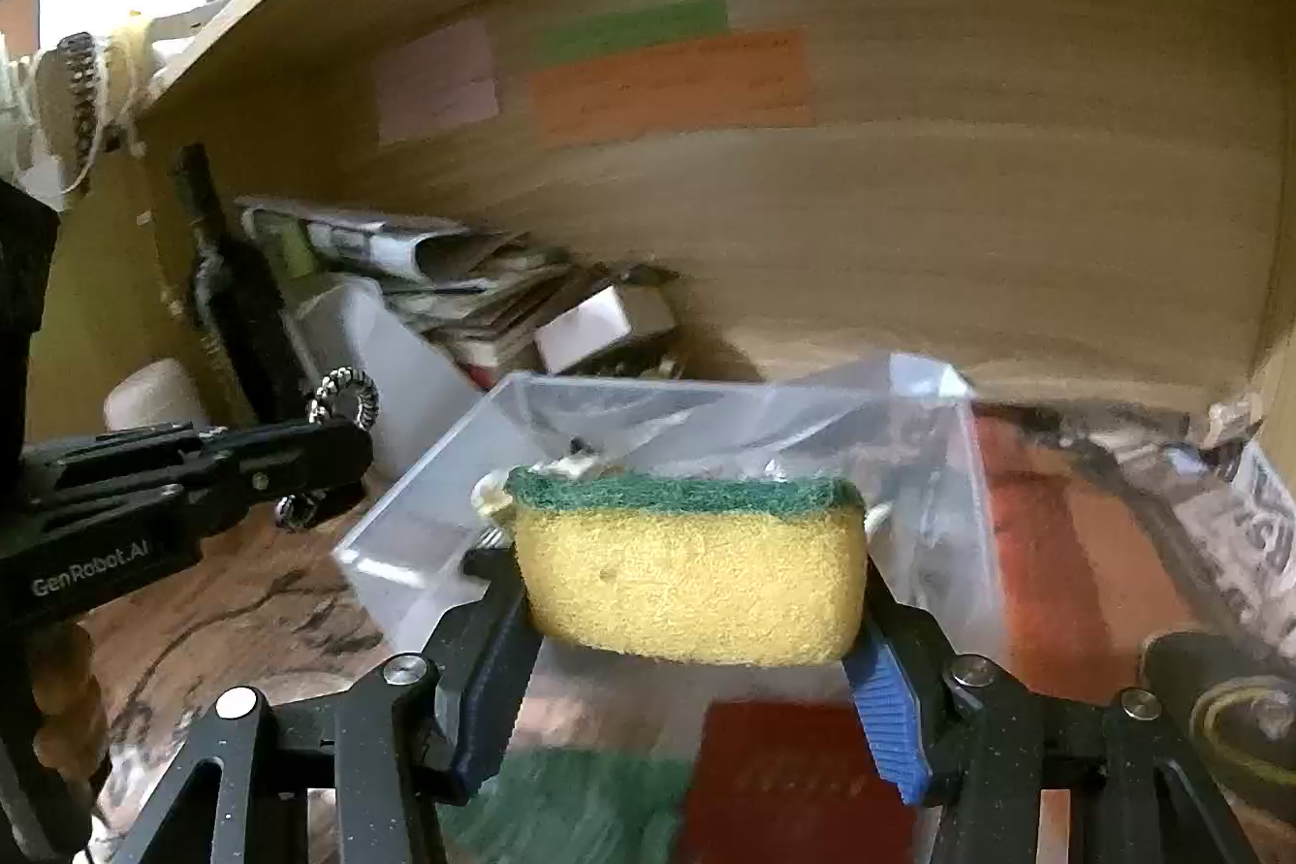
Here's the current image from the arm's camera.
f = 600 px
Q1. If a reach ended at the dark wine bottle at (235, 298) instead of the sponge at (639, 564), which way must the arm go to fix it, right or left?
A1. right

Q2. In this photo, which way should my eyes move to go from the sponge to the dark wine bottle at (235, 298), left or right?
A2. left

